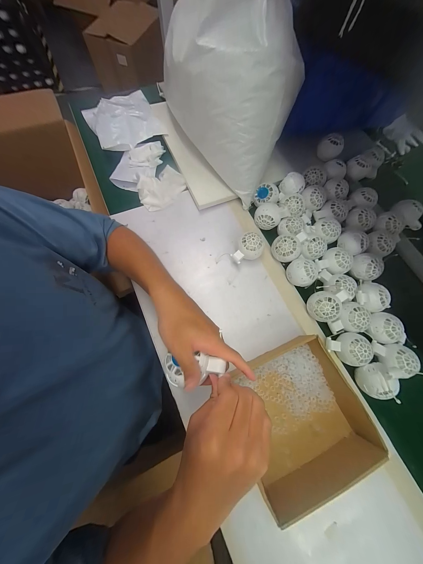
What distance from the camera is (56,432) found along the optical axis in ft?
0.651

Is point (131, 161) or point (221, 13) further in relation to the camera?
point (131, 161)

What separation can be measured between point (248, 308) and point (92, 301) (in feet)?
0.996

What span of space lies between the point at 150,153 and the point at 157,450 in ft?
2.514

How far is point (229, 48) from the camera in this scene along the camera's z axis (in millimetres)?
304

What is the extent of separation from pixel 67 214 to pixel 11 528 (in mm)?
340

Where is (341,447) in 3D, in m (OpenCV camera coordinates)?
(0.229, 0.292, 0.334)

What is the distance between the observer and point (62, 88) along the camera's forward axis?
1.721 m

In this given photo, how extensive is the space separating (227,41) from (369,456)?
69.2cm

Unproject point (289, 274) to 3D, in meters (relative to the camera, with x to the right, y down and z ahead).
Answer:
(0.176, -0.016, 0.425)

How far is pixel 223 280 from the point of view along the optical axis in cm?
44.6

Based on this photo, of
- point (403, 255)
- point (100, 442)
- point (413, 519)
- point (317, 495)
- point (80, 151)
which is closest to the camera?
point (100, 442)

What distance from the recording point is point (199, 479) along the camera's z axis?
17.7cm

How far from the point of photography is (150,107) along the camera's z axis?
55.2 cm

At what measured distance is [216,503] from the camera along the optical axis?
0.590ft

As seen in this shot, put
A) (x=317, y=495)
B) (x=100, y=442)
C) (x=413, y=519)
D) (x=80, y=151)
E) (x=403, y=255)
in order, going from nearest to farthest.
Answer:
1. (x=100, y=442)
2. (x=317, y=495)
3. (x=413, y=519)
4. (x=403, y=255)
5. (x=80, y=151)

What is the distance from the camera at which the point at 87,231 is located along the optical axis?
0.988 ft

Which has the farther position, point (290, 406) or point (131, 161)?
point (131, 161)

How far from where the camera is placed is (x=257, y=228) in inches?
19.12

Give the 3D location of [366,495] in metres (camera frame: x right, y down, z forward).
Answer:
(0.271, 0.374, 0.332)

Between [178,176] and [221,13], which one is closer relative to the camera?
[221,13]

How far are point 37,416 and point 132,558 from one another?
19.1cm

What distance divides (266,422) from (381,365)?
1.004ft
